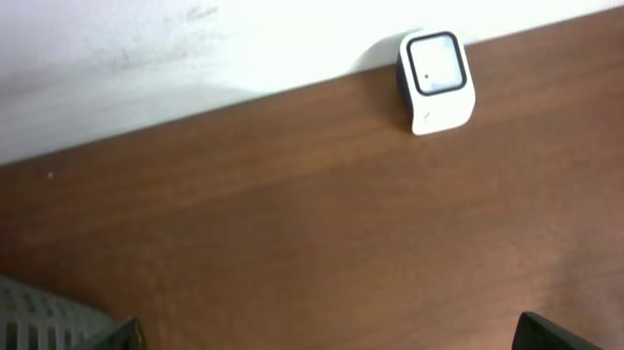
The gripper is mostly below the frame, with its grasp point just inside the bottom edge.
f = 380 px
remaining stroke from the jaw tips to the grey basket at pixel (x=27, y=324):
16.9 centimetres
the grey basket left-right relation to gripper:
left
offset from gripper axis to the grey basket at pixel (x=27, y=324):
26.2 centimetres left, 16.1 centimetres down
